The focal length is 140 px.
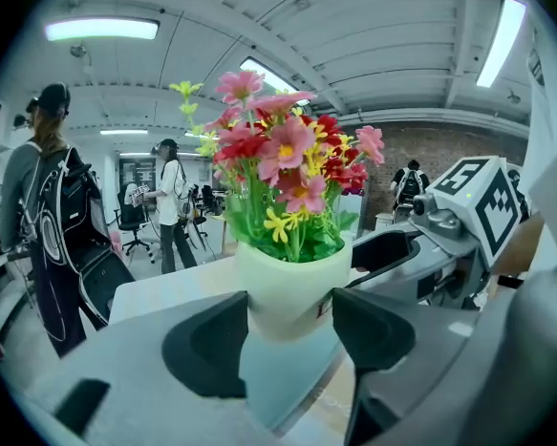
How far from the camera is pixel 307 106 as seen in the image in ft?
7.902

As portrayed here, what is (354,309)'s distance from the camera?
6.3 cm

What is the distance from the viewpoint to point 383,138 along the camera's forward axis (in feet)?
6.914

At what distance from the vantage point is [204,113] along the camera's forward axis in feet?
9.308

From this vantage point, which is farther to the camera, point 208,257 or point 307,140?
point 208,257

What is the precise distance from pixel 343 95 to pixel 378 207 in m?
2.249

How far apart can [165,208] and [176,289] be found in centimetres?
135.0

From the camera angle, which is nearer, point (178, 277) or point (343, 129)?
point (178, 277)

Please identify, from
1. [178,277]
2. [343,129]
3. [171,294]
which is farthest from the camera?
[343,129]

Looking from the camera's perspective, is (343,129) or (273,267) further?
(343,129)

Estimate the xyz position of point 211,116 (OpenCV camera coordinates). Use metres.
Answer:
(-1.734, -2.709, 3.022)

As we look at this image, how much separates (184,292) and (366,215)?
3059mm

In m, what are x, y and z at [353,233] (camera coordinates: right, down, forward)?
(1.257, 0.180, 2.257)

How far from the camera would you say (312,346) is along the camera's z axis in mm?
210

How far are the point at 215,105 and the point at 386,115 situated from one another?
324.9 centimetres

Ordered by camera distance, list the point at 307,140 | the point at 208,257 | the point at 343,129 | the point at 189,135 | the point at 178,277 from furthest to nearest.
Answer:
the point at 189,135, the point at 343,129, the point at 208,257, the point at 178,277, the point at 307,140

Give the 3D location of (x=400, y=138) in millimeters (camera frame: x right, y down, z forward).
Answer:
(2197, -1560, 1879)

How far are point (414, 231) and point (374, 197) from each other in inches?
115.49

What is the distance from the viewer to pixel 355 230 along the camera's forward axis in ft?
7.337

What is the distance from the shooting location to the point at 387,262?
0.521ft

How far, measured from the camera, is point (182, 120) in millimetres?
3041

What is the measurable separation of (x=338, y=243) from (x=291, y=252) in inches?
1.36

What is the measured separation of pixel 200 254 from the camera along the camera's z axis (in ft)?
7.309
